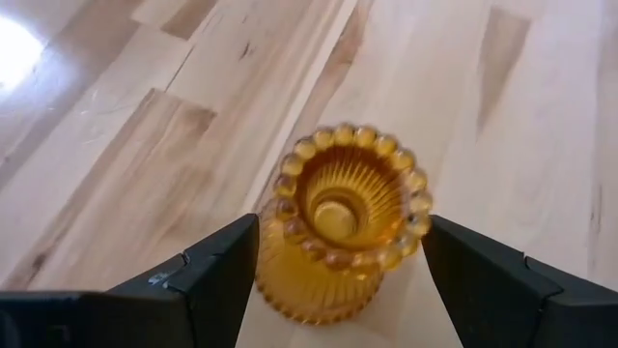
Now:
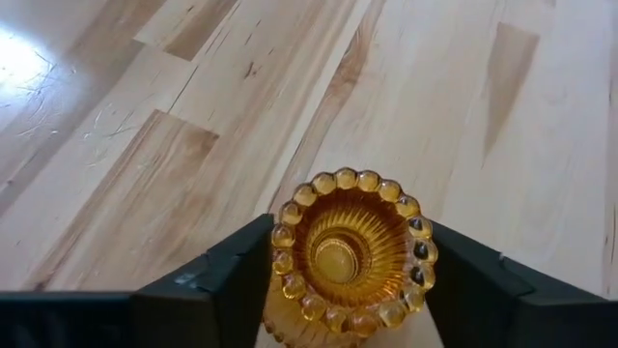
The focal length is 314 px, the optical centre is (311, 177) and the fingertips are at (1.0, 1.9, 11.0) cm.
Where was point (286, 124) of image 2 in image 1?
[283, 103]
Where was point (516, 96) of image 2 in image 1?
[508, 78]
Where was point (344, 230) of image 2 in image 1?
[342, 192]
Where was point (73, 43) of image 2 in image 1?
[67, 22]
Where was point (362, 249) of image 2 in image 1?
[360, 210]
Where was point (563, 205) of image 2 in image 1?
[551, 186]
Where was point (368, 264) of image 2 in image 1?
[365, 222]
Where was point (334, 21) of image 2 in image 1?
[330, 3]
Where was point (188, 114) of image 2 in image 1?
[185, 93]
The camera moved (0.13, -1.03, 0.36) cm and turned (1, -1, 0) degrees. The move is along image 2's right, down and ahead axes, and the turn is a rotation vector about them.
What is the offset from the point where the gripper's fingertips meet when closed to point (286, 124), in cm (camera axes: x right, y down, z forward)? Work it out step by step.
Same point in image 1: (283, 103)
Lens distortion: small
With the camera's turn undone = (283, 103) rotated by (-1, 1, 0) degrees = (289, 109)
Disparity in y = 109 − 124 = -15 px
Pixels from centre = 109 − 177 = -68 px
Depth = (focal length × move down − pixels from centre × move ahead) / disparity = (314 × (-1.03) − (-68) × 0.36) / (-15) = (-323.42 − (-24.48)) / (-15) = -298.94 / (-15) = 19.9 cm
Right of the camera = (x − centre x) × depth / focal length = (286 − 311) × 19.9 / 314 = -1.6 cm
Down from the camera = (y − centre y) × depth / focal length = (124 − 177) × 19.9 / 314 = -3.4 cm
From the fingertips = (right, down, depth) − fingertips = (-1.6, -3.4, 19.9) − (1.0, 1.9, 11.0) = (-2.6, -5.3, 8.9) cm
Would the fingertips close on that exact spot? no
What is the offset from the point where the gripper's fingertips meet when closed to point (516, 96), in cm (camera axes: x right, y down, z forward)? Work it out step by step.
Same point in image 1: (508, 78)
Lens distortion: small
With the camera's turn undone = (508, 78) rotated by (-1, 1, 0) degrees = (515, 83)
Disparity in y = 83 − 96 = -13 px
Pixels from centre = 83 − 177 = -94 px
Depth = (focal length × move down − pixels from centre × move ahead) / disparity = (314 × (-1.03) − (-94) × 0.36) / (-13) = (-323.42 − (-33.84)) / (-13) = -289.58 / (-13) = 22.3 cm
Right of the camera ≈ 14.8 cm
Down from the camera ≈ -5.8 cm
From the fingertips = (right, down, depth) − fingertips = (14.8, -5.8, 22.3) − (1.0, 1.9, 11.0) = (13.8, -7.7, 11.3) cm
Would the fingertips close on that exact spot? no
